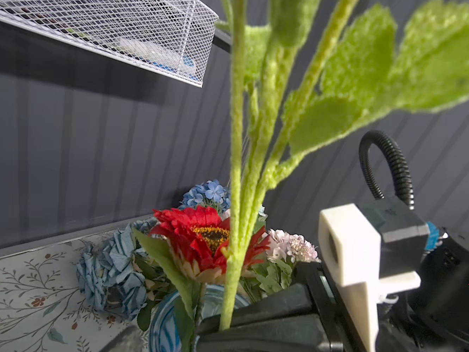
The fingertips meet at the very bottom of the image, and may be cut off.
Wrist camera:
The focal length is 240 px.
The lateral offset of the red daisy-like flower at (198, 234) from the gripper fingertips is 4 cm left.
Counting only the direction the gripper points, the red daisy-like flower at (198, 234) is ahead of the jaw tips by 7 cm.
